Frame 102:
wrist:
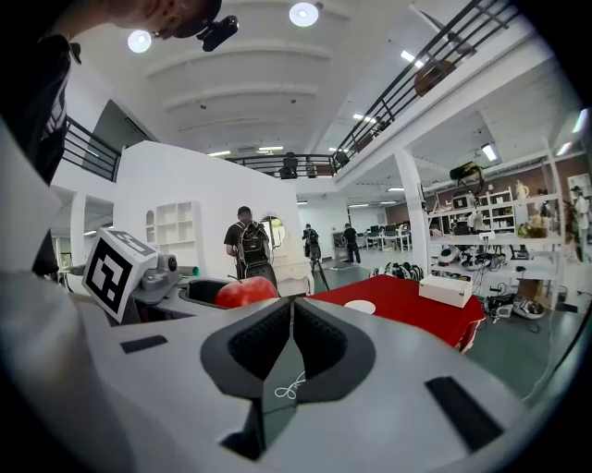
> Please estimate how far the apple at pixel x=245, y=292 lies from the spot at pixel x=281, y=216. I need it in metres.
about 2.29 m
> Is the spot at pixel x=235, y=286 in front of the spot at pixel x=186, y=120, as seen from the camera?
yes
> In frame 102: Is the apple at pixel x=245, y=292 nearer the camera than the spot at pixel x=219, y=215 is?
yes
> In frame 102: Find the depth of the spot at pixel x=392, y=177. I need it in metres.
about 3.94 m
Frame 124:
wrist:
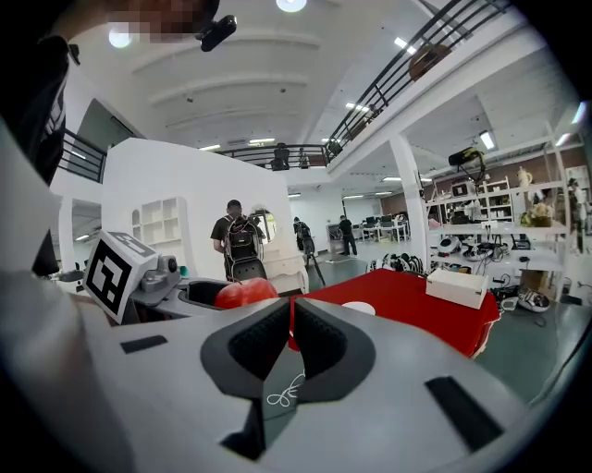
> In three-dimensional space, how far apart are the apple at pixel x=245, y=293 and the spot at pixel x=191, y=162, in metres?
about 2.68 m
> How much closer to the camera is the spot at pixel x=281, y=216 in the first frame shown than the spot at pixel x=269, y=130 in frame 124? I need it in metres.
3.28 m
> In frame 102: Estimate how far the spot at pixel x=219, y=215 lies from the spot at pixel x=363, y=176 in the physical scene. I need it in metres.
about 3.35 m
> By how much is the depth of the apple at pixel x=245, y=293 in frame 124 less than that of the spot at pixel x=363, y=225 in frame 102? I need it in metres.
6.27 m
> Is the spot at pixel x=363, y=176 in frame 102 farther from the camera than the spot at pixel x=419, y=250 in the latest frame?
yes
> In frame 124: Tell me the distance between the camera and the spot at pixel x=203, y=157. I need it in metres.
about 1.94 m
